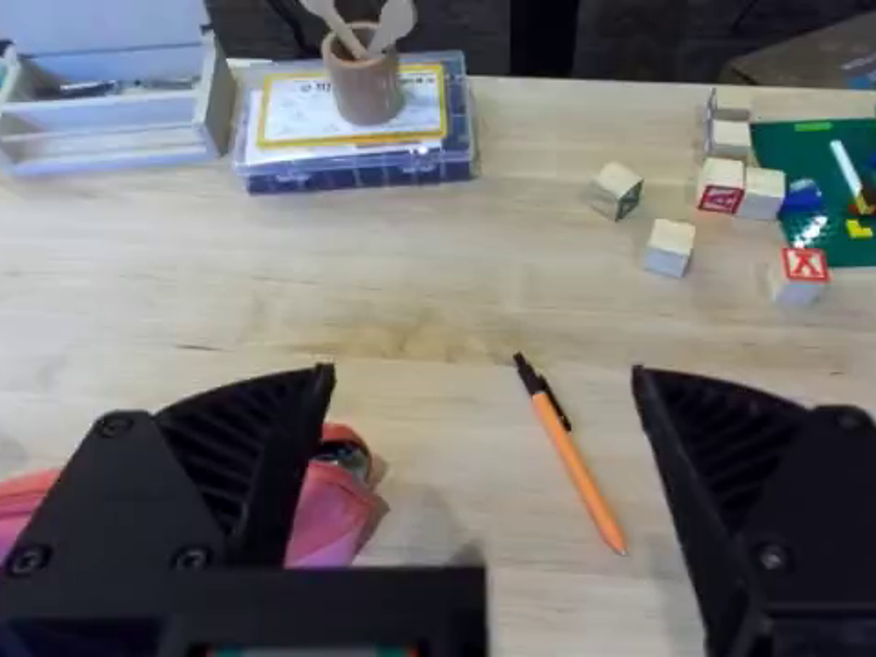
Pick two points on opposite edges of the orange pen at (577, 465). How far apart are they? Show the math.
Real size ≈ 14.9 cm
Opposite edges: (517, 352), (625, 554)
Apparent size = √((625 - 517)² + (554 - 352)²) = 229 px
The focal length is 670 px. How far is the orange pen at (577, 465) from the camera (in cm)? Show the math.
Depth = focal length · real size / apparent size = 670 · 14.9 / 229 = 43.6 cm
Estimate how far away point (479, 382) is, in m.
0.47
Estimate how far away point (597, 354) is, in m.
0.48
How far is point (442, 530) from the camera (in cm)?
41.5
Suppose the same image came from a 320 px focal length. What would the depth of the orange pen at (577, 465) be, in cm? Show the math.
Depth = focal length · real size / apparent size = 320 · 14.9 / 229 = 20.8 cm
